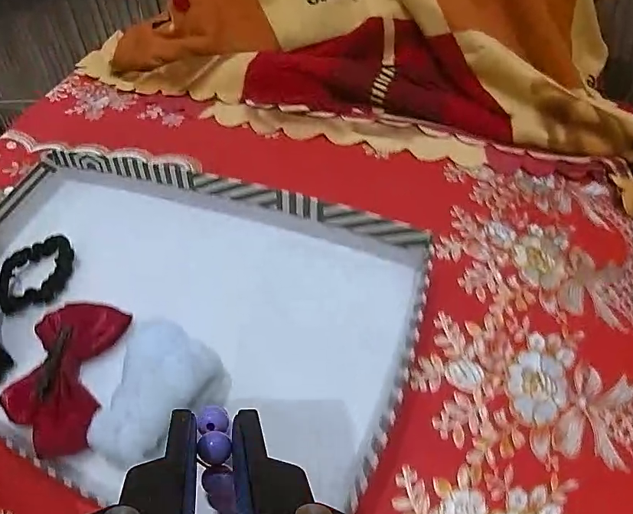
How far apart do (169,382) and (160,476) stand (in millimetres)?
147

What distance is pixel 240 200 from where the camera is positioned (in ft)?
1.123

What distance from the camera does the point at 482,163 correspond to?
0.417 metres

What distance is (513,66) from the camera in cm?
41.9

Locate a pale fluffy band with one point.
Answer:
(165, 398)

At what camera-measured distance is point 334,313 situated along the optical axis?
30.3 cm

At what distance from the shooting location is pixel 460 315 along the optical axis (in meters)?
0.311

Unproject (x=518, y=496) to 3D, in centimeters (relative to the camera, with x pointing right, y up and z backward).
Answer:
(12.4, -12.9, -23.0)

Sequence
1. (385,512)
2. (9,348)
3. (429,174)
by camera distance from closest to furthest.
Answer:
1. (385,512)
2. (9,348)
3. (429,174)

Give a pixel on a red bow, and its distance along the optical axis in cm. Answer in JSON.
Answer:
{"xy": [66, 375], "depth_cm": 24.9}

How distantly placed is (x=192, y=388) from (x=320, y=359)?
0.084 meters

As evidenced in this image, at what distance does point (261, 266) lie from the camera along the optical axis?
12.85 inches

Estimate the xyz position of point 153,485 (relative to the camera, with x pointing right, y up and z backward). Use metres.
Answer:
(-0.031, -0.046, -0.083)

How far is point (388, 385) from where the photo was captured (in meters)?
0.268

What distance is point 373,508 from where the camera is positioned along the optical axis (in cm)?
22.6

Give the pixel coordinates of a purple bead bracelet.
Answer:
[215, 444]

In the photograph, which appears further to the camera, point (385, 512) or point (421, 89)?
point (421, 89)

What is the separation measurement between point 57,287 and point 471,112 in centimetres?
40.8

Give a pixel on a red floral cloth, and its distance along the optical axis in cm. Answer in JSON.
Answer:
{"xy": [544, 375], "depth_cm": 28.1}

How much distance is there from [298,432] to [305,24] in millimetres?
431

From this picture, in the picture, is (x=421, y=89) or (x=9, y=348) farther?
(x=421, y=89)
